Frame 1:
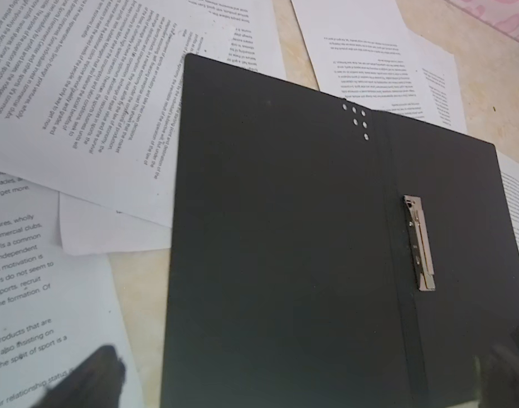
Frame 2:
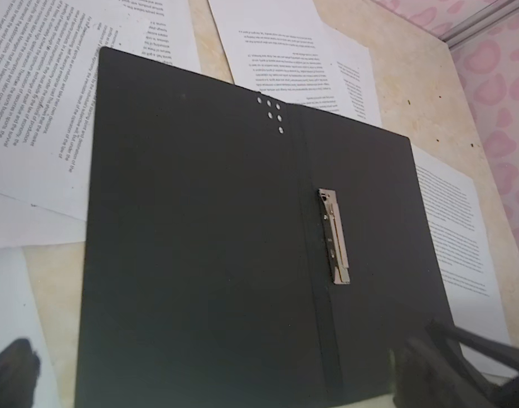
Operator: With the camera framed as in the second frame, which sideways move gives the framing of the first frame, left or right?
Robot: left
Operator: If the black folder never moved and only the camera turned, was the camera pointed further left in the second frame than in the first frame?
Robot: no
